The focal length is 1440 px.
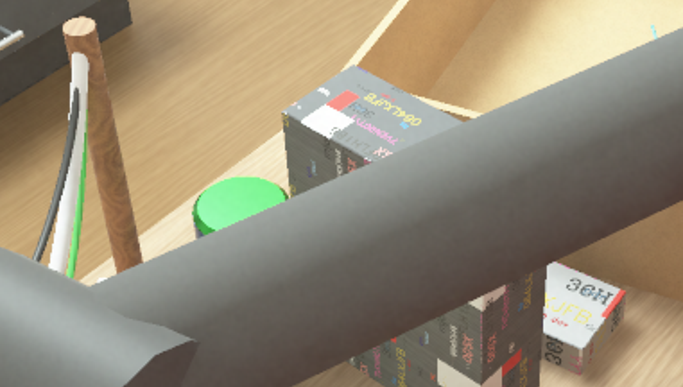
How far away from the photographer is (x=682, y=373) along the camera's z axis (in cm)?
99.8

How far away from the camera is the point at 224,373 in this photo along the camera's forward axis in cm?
59.6

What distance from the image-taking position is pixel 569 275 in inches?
40.89

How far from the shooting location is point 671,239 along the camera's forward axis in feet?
3.340

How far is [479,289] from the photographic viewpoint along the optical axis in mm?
635
